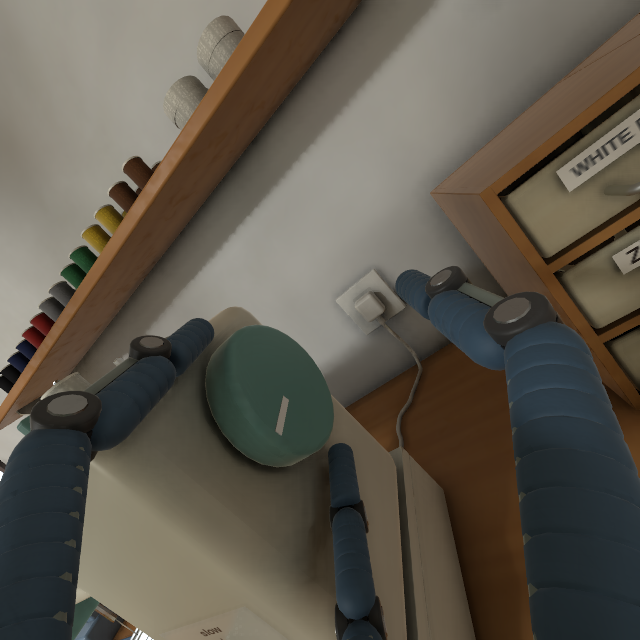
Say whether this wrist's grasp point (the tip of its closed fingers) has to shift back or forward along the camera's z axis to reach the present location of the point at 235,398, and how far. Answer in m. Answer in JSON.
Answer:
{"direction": "back", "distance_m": 0.024}

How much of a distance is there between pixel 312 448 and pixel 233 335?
7.4 centimetres

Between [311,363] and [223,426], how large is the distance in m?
0.077

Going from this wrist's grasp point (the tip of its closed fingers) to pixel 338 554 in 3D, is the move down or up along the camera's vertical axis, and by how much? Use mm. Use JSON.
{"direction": "down", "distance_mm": 77}

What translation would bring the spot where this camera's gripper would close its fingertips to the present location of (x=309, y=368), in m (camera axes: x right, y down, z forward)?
(-0.005, 0.008, 0.036)

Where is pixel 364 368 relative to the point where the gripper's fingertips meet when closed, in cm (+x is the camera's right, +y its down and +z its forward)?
(8.4, 6.5, 39.1)

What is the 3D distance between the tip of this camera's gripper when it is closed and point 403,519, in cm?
15.9

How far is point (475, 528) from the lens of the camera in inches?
10.15

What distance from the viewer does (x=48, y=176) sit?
51.9cm

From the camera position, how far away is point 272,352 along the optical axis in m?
0.180

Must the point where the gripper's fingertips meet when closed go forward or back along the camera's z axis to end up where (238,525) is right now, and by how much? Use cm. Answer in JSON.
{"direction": "back", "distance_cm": 3.3}

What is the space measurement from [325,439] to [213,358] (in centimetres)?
7.7

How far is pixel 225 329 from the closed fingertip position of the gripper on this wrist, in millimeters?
75

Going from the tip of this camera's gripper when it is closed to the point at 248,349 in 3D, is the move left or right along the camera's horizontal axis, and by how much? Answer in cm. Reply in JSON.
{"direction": "left", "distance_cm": 3.8}

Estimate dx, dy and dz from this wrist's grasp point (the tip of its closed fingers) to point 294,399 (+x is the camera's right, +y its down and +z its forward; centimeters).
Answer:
(-1.3, 2.0, 0.4)

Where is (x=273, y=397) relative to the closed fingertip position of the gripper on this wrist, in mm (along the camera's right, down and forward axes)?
(-23, 16, -8)

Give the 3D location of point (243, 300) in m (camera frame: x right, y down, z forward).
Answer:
(-0.139, -0.036, 0.546)

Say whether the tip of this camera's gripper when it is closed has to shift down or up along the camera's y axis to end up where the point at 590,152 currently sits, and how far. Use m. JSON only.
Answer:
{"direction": "up", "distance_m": 0.126}

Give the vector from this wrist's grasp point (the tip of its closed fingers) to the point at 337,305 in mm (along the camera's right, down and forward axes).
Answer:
(32, -50, 352)

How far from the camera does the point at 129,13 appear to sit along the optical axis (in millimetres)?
406
